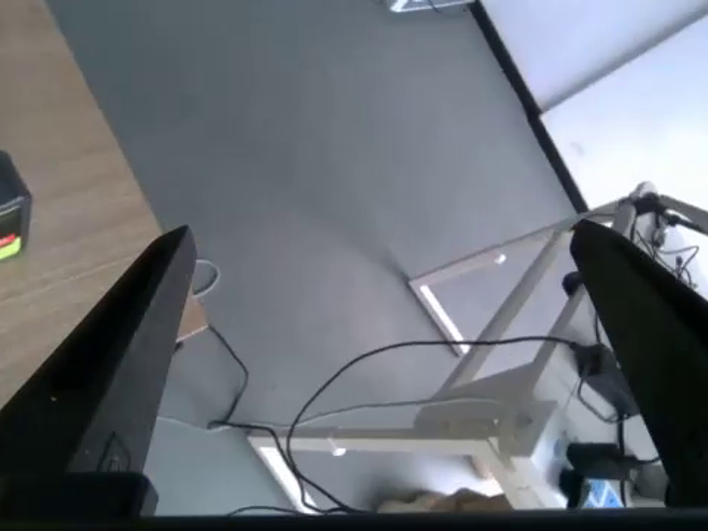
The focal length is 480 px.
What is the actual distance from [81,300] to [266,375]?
0.994 metres

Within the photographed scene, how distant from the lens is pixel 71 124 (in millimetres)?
389

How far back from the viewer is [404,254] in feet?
5.740

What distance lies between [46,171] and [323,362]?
3.737 ft

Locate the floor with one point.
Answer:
(360, 385)

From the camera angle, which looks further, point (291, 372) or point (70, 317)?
point (291, 372)

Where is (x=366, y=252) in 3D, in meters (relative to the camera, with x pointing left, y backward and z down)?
(-0.040, -1.634, -0.045)

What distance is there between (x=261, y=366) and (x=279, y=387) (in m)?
0.079

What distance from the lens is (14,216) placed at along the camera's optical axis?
29.5 centimetres

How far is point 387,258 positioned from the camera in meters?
1.687

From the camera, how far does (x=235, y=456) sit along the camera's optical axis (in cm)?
119.9

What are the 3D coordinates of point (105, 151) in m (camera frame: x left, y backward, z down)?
(0.210, -0.399, -0.097)

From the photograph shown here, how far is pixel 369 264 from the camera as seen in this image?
1632mm

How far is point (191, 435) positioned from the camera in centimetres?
114.2

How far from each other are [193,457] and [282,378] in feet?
1.017

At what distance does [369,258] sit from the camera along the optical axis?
163.9cm
